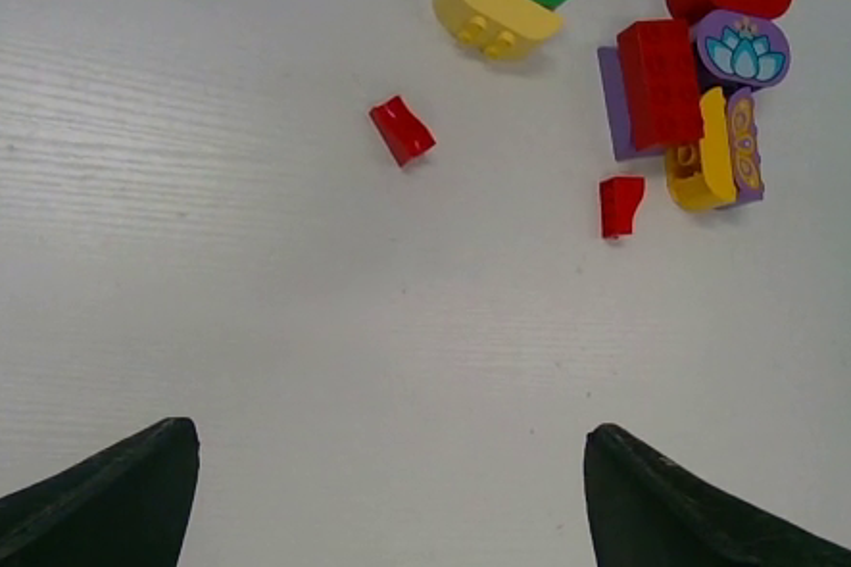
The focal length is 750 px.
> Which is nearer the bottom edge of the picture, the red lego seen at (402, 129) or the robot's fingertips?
the robot's fingertips
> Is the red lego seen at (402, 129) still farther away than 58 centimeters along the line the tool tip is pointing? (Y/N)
N
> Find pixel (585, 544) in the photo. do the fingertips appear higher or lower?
higher
